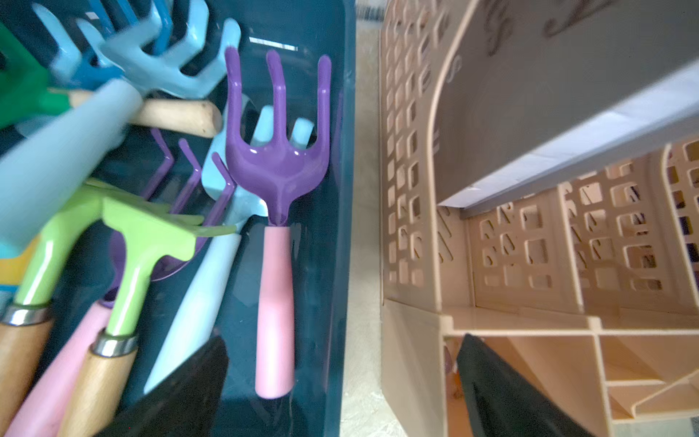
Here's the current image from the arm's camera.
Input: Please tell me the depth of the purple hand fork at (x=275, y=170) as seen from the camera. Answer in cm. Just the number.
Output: 17
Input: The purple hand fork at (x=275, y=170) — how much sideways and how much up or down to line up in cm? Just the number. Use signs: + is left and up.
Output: 5, 4
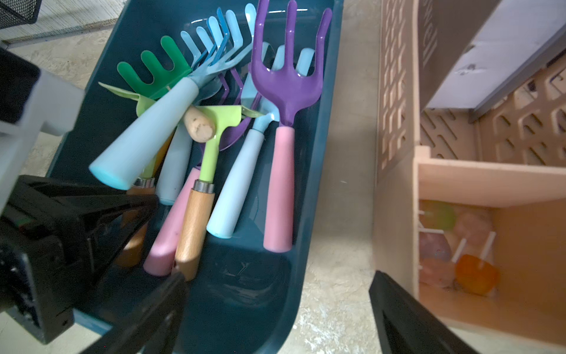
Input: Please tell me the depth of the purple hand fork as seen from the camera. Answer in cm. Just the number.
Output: 20
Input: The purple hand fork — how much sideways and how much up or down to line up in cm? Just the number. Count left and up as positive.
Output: -1, 7
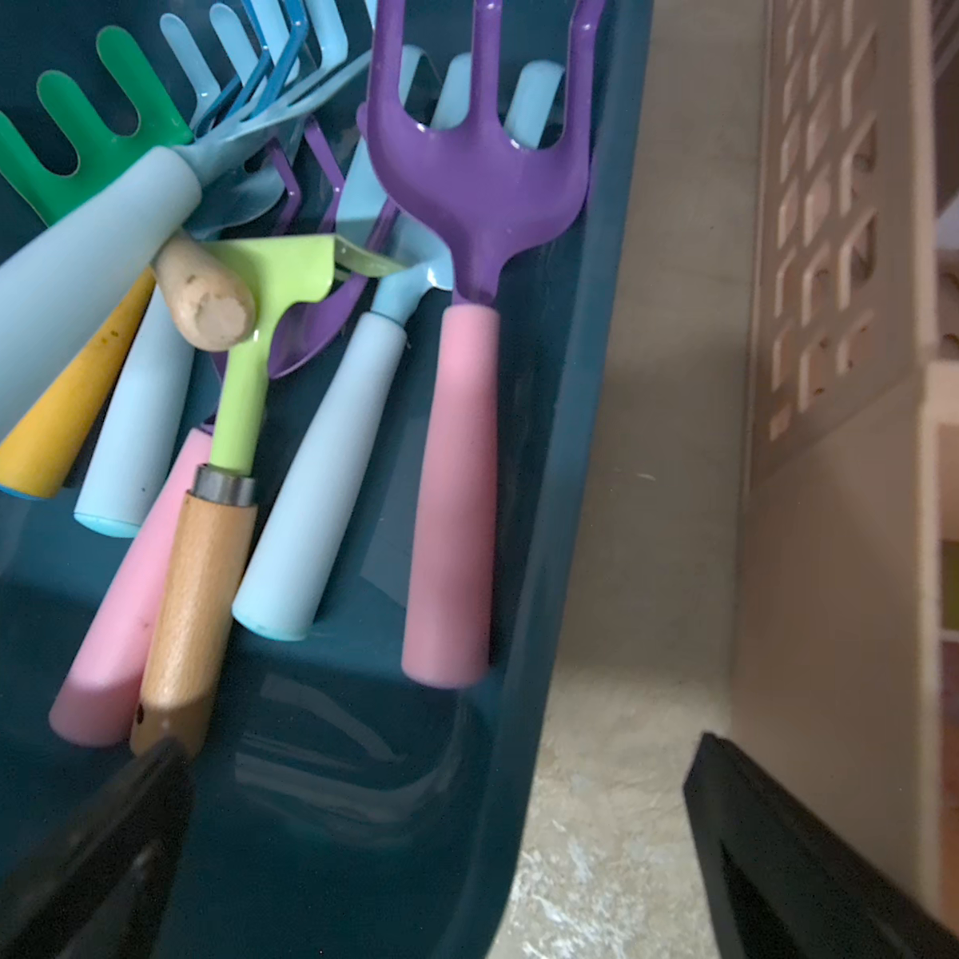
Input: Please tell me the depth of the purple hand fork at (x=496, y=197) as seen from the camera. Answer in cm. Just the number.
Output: 18
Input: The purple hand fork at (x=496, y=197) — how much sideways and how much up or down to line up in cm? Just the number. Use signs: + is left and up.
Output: -2, 9
